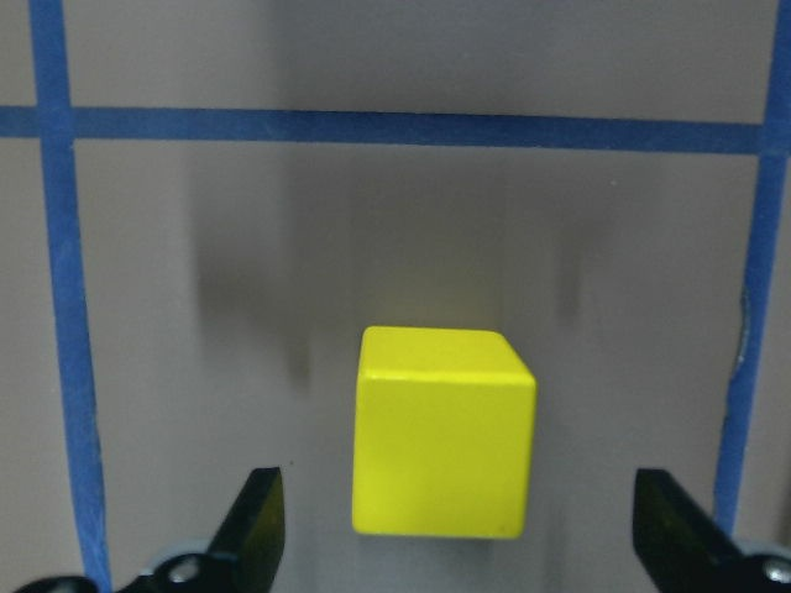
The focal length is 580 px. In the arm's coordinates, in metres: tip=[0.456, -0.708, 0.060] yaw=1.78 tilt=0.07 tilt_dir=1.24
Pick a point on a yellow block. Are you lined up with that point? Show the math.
Yellow block: pixel (446, 395)
Going straight down, the gripper lands at: (446, 431)
Error right in the picture ≈ 0.000 m
Error up in the picture ≈ 0.010 m
Picture right, in the arm's axes = (cos(yaw), sin(yaw)) = (cos(1.78), sin(1.78)) = (-0.208, 0.978)
Picture up, in the arm's axes = (-sin(yaw), cos(yaw)) = (-0.978, -0.208)
Move = error right × picture right + error up × picture up = 0.000 × (-0.208, 0.978) + 0.010 × (-0.978, -0.208) = (-0.010, -0.002) m
Target = tip + move = (0.456, -0.708) + (-0.010, -0.002) = (0.446, -0.710) m
Length of the move = √((-0.010)² + (-0.002)²) = 0.010 m
Lined up (within 0.02 m)? 0.010 < 0.02, so yes
